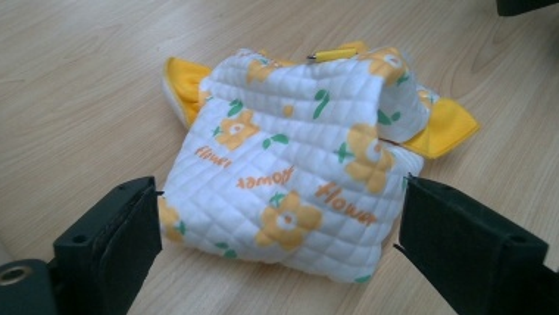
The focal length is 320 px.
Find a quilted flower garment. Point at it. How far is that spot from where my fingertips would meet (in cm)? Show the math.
Where the fingertips would meet: at (274, 197), depth ≈ 11.4 cm
Quilted flower garment: at (284, 187), depth ≈ 15.4 cm
Ahead = object depth - fingertip depth = 15.4 - 11.4 = 4.0 cm
Right of the fingertips ≈ 0.8 cm
Down from the fingertips ≈ -0.2 cm
Straight-line distance = sqrt(ahead^2 + right^2 + down^2) = sqrt(4.0^2 + 0.8^2 + (-0.2)^2) = 4.1 cm
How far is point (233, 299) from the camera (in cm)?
17.6
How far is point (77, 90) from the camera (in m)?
0.257
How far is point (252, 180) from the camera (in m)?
0.163
